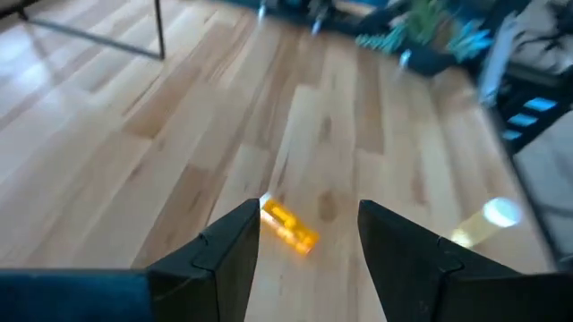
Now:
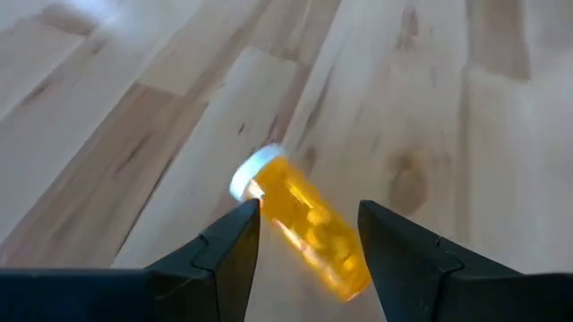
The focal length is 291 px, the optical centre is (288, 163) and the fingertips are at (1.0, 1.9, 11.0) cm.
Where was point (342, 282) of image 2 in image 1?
[304, 248]
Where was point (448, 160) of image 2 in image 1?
[347, 196]
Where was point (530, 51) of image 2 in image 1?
[386, 139]
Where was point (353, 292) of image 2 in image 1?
[308, 249]
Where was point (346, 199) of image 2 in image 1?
[300, 216]
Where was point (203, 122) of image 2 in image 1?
[227, 185]
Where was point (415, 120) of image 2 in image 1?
[331, 177]
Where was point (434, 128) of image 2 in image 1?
[340, 181]
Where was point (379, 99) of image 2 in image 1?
[312, 168]
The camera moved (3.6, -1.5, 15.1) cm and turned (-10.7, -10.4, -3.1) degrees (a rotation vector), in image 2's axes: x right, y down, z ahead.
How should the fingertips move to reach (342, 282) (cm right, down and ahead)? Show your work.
Same point in image 1: (304, 248)
Lens distortion: small
Corrected for the turn = (304, 248) rotated by (10.7, 10.4, 3.1) degrees = (353, 195)
Shift in y = 195 - 282 = -87 px
Pixels from centre = 195 - 163 = 32 px
Depth = (focal length * move down - pixels from centre * move ahead) / shift = (291 * (-1.5) - 32 * 15.1) / (-87) = (-436.5 - 483.2) / (-87) = -919.7 / (-87) = 10.6 cm
Right of the camera = (x - centre x) * depth / focal length = (342 - 288) * 10.6 / 291 = 2.0 cm
Down from the camera = (y - centre y) * depth / focal length = (282 - 163) * 10.6 / 291 = 4.3 cm
Offset = (right, down, depth) - fingertips = (2.0, 4.3, 10.6) - (1.0, 1.9, 11.0) = (1.0, 2.4, -0.4) cm
Between the fingers? no
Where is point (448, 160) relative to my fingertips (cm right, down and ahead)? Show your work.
Same point in image 1: (347, 196)
Lens distortion: small
Corrected for the turn = (347, 196) rotated by (10.7, 10.4, 3.1) degrees = (404, 146)
Shift in x = 404 - 448 = -44 px
Pixels from centre = 404 - 288 = 116 px
Depth = (focal length * move right - pixels from centre * move ahead) / shift = (291 * 3.6 - 116 * 15.1) / (-44) = (1047.6 - 1751.6) / (-44) = -704 / (-44) = 16.0 cm
Right of the camera = (x - centre x) * depth / focal length = (448 - 288) * 16.0 / 291 = 8.8 cm
Down from the camera = (y - centre y) * depth / focal length = (160 - 163) * 16.0 / 291 = -0.2 cm
Offset = (right, down, depth) - fingertips = (8.8, -0.2, 16.0) - (1.0, 1.9, 11.0) = (7.8, -2.1, 5.0) cm
Between the fingers? no
